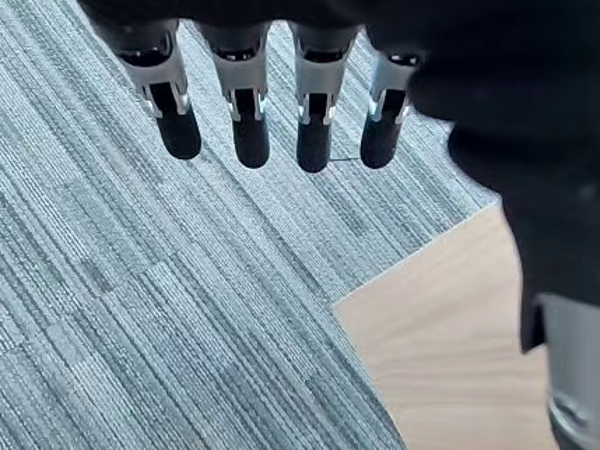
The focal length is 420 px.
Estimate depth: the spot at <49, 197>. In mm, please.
Approximately 499 mm.
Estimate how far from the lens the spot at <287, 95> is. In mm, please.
Approximately 709 mm.
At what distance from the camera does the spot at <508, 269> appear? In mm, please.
Approximately 278 mm.
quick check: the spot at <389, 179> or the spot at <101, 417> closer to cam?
The spot at <101, 417>.
